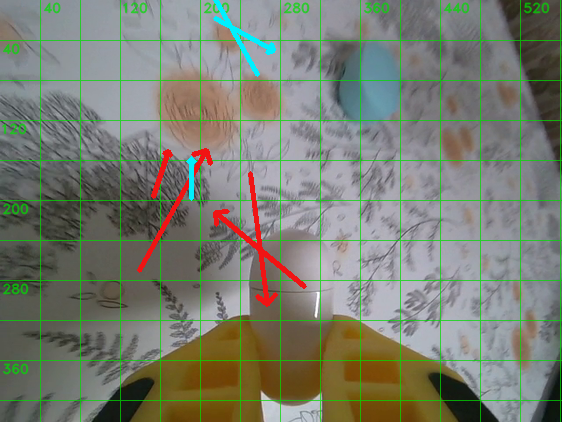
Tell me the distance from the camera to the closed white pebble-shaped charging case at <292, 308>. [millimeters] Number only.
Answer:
77
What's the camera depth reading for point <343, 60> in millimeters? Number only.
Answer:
252
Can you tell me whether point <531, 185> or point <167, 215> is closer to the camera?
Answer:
point <167, 215>
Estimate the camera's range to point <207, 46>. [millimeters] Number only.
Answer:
180
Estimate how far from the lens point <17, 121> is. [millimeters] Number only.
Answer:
122
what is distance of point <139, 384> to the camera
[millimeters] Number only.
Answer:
61
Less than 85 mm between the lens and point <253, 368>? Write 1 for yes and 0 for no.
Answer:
1
